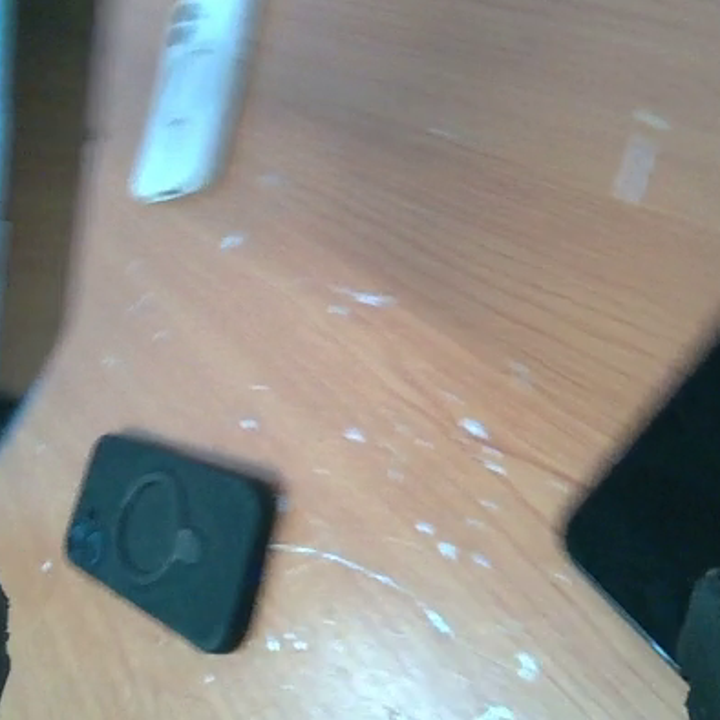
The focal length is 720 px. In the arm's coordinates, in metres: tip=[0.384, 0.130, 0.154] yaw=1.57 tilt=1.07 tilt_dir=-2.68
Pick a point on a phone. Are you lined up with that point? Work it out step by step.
Phone: at (35, 145)
Going straight down, the gripper lands at: (675, 623)
Error right in the picture ≈ -0.068 m
Error up in the picture ≈ 0.095 m
Picture right, in the arm's axes = (cos(yaw), sin(yaw)) = (cos(1.57), sin(1.57)) = (0.001, 1.000)
Picture up, in the arm's axes = (-sin(yaw), cos(yaw)) = (-1.000, 0.001)
Move = error right * picture right + error up * picture up = -0.068 * (0.001, 1.000) + 0.095 * (-1.000, 0.001) = (-0.095, -0.068) m
Goal = tip + move = (0.384, 0.130) + (-0.095, -0.068) = (0.289, 0.062) m
Distance to move = sqrt((-0.095)^2 + (-0.068)^2) = 0.117 m
Lined up (within 0.02 m)? 0.117 >= 0.02, so no
